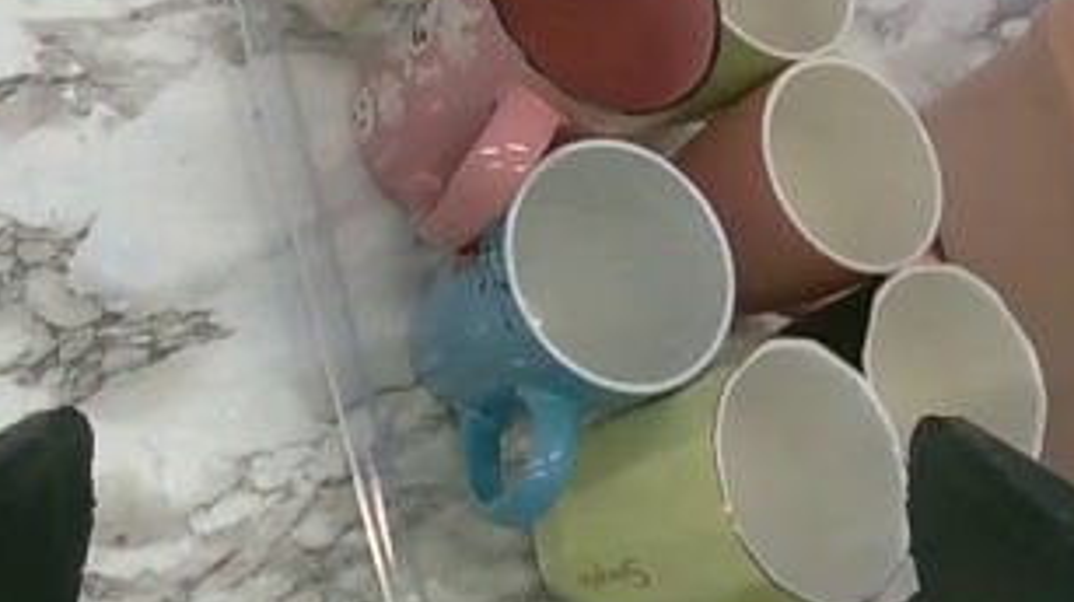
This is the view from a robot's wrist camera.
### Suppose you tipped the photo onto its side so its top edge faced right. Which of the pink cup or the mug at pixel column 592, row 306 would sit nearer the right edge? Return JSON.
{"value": "the pink cup"}

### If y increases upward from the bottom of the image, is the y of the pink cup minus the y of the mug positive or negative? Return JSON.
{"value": "positive"}

